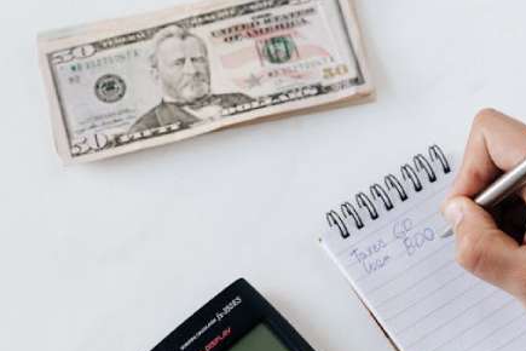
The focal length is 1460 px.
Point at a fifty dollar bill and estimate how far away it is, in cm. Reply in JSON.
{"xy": [200, 69], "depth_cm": 76.1}
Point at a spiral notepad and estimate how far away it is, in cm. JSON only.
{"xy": [443, 300], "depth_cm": 70.6}
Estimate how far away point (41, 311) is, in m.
0.728
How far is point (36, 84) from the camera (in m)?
0.764
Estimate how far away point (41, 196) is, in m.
0.745
